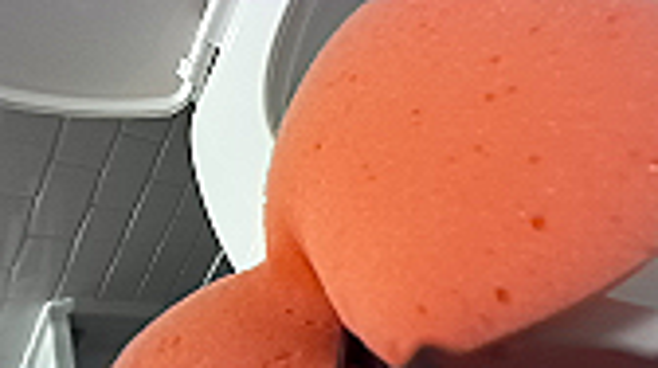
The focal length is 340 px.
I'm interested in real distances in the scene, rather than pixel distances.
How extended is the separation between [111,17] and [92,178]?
0.376m

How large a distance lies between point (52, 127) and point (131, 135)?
4.59 inches

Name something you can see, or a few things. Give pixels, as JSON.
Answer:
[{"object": "bright red-orange soft foam sponge", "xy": [471, 166]}]

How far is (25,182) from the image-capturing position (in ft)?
1.911

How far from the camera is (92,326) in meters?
0.763

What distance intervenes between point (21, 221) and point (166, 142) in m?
0.283

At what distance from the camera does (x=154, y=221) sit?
0.761 metres

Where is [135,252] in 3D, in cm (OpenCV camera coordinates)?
(-41.9, 14.9, 77.3)

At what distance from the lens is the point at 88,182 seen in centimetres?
63.9

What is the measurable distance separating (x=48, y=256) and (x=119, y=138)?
279mm

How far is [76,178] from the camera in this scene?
626 mm

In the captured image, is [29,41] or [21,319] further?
[21,319]

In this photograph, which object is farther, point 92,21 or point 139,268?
point 139,268

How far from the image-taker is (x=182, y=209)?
0.784 m

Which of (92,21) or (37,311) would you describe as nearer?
(92,21)

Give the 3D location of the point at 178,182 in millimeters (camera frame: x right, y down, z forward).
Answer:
(-308, -11, 743)

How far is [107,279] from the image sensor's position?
2.520ft

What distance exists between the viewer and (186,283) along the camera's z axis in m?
0.902
